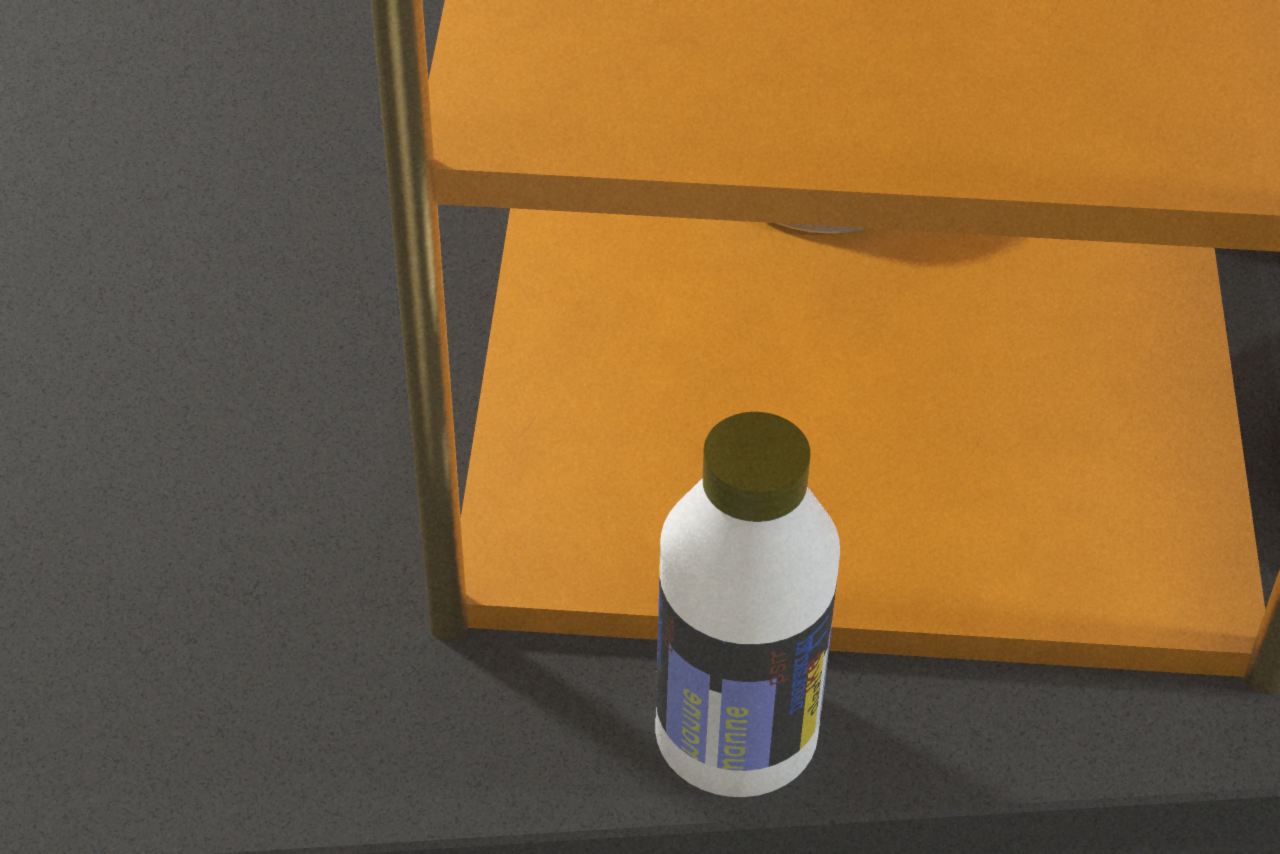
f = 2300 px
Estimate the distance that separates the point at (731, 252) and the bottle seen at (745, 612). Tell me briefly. The 3D distance between the point at (731, 252) and the bottle seen at (745, 612) comes to 24.9cm.
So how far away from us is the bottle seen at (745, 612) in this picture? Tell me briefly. Relative to the camera, the bottle seen at (745, 612) sits at a depth of 65.6cm.
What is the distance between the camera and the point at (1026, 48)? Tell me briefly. The point at (1026, 48) appears at a camera distance of 65.5cm.
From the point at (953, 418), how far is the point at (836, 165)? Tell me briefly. A string stretched from the point at (953, 418) to the point at (836, 165) would measure 21.7cm.
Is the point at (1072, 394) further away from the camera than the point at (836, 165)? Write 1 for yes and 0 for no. 1
